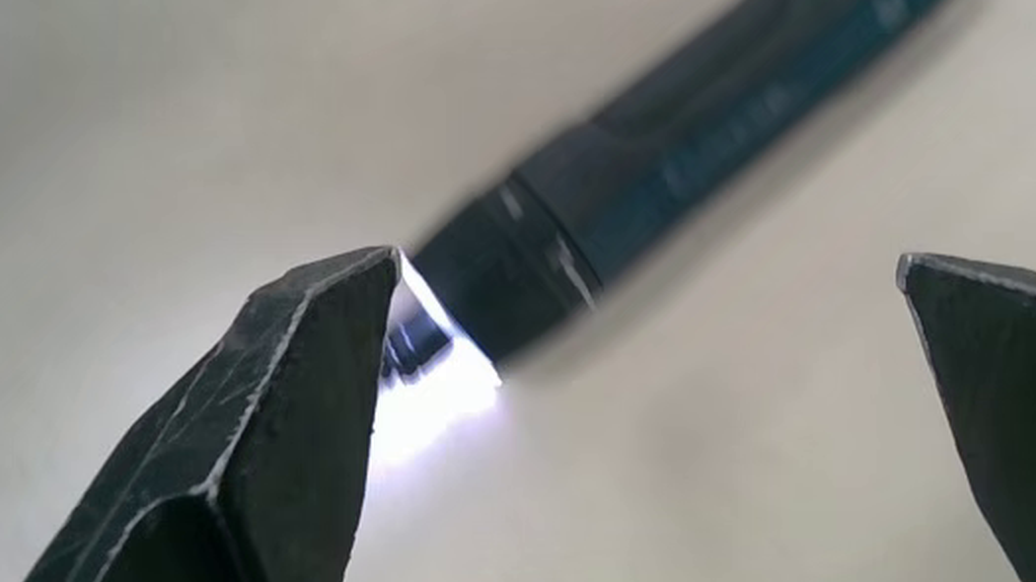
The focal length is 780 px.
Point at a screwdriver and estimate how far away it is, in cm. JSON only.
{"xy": [531, 251], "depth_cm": 16.5}
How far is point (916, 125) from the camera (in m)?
0.196
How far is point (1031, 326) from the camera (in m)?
0.075
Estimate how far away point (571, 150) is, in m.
0.175
